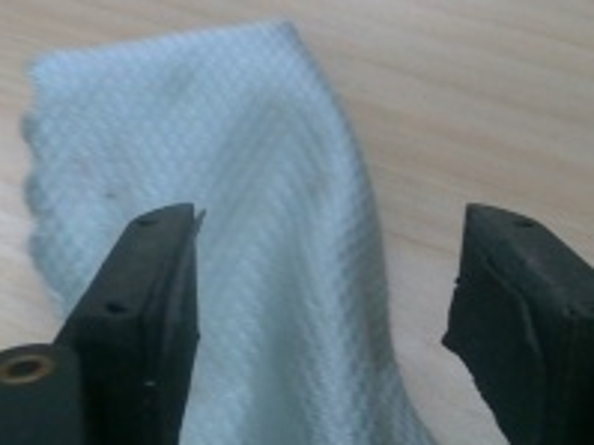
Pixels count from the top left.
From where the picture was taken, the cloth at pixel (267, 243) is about 14.2 cm away.
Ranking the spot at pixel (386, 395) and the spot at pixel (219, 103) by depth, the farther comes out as the spot at pixel (219, 103).
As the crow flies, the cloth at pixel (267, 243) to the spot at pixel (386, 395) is 4.1 cm.
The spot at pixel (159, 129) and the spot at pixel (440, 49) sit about 8.0 cm from each other.
